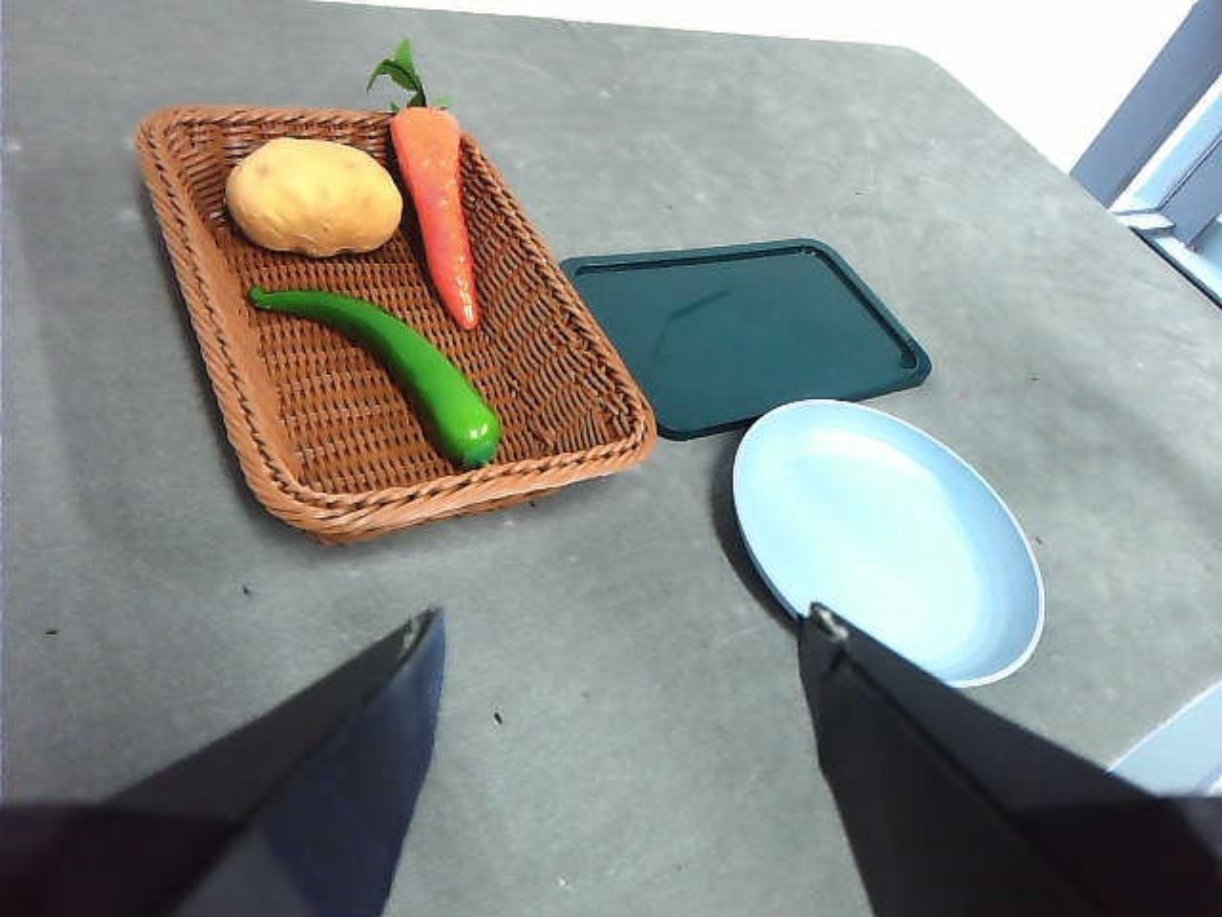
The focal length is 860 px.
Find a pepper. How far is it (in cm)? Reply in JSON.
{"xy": [394, 363], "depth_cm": 44.8}
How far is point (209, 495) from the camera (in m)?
0.398
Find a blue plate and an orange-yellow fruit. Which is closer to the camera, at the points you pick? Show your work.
Blue plate: pixel (888, 537), depth ≈ 53.4 cm
Orange-yellow fruit: pixel (310, 193), depth ≈ 46.6 cm
Depths: 46.6 < 53.4
Answer: orange-yellow fruit
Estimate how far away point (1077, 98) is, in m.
1.367
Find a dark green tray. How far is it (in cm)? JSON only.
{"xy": [743, 329], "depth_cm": 61.7}
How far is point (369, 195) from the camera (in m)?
0.485
